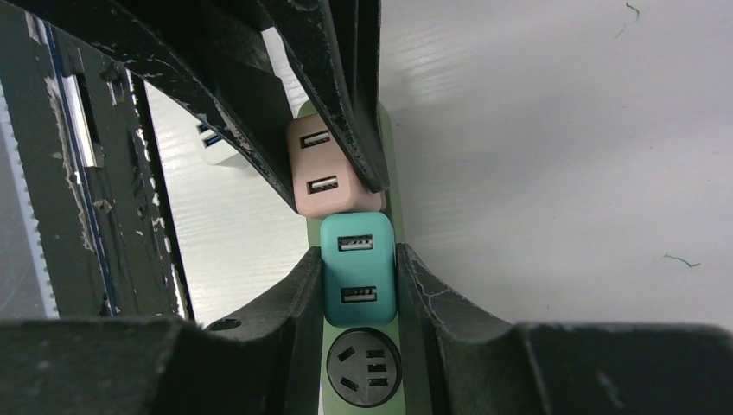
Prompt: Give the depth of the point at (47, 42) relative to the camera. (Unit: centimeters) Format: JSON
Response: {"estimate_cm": 27.7}

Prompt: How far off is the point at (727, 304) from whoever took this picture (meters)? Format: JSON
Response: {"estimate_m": 0.196}

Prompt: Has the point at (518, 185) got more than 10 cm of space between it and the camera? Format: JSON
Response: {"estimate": true}

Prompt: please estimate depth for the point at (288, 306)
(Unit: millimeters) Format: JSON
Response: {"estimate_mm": 85}

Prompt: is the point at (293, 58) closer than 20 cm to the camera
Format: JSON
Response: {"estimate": true}

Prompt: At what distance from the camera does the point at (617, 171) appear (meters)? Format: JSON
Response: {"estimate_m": 0.203}

